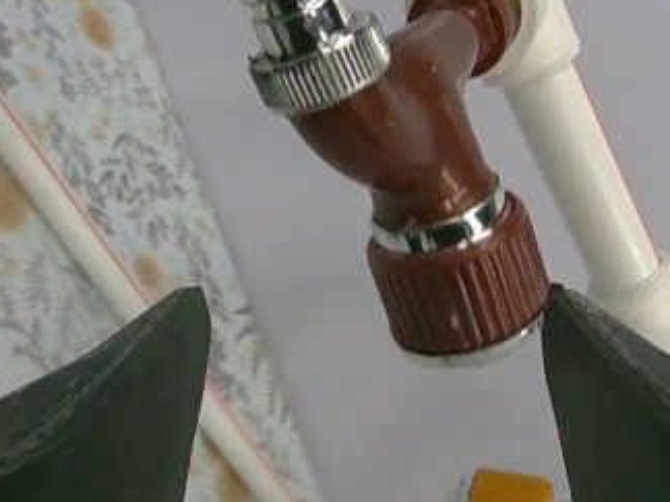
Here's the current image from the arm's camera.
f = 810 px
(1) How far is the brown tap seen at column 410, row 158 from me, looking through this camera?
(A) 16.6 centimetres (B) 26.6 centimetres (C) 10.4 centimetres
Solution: A
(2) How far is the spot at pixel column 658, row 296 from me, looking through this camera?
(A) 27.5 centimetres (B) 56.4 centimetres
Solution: A
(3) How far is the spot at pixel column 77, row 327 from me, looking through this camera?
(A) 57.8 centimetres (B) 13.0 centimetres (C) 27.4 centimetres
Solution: A
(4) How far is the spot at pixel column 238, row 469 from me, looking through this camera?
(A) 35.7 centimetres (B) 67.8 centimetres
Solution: B
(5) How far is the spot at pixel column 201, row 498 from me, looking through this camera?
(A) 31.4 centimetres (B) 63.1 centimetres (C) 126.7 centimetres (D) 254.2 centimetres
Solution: B
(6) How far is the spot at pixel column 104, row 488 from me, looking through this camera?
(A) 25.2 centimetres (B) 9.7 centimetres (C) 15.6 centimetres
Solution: B
